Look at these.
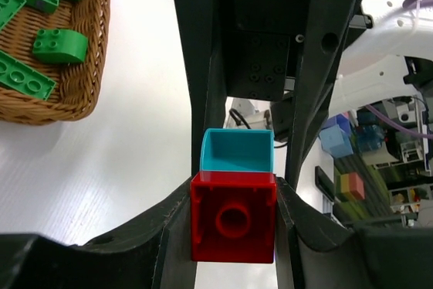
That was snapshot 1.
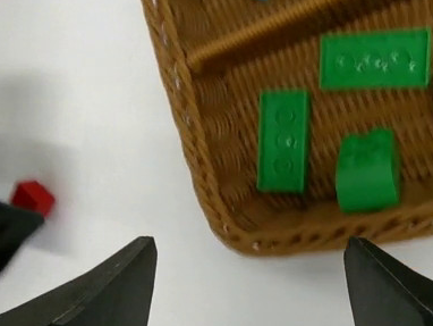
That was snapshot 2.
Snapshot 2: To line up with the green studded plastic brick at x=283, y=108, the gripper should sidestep right.
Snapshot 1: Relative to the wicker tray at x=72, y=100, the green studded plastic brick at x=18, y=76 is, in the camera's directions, 42 millimetres left, 20 millimetres up and 24 millimetres back.
